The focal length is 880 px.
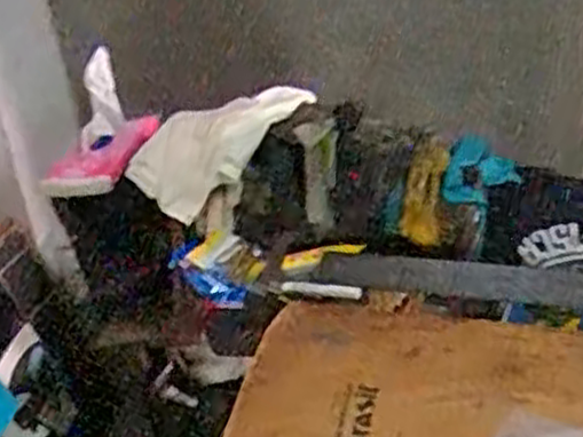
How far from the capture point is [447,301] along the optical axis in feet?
2.830

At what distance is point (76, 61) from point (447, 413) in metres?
1.070

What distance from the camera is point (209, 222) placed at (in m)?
1.074

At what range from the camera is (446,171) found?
103.5 centimetres

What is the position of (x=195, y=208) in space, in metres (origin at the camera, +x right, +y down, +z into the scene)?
(-0.112, -0.011, 1.019)

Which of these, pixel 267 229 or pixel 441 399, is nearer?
pixel 441 399

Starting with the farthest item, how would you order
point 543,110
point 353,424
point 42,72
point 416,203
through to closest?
1. point 42,72
2. point 543,110
3. point 416,203
4. point 353,424

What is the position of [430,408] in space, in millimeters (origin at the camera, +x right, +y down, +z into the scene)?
(116, 159, 735)

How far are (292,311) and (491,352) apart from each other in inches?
7.40

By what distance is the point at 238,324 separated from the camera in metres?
1.015

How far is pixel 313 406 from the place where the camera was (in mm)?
751

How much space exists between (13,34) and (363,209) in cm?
67.2

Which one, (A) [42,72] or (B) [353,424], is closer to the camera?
(B) [353,424]

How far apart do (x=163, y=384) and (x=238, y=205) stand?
1.617ft

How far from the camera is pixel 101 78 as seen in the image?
43.41 inches

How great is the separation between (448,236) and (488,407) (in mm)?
316

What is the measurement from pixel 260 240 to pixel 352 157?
15.0cm

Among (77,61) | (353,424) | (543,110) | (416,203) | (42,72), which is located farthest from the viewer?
(77,61)

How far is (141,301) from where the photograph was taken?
3.690 feet

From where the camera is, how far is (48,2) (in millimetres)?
1518

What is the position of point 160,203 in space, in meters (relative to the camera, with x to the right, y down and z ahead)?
(-0.155, -0.018, 1.037)

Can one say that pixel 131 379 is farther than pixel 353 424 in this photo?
Yes

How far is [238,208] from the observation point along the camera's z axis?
3.499 ft
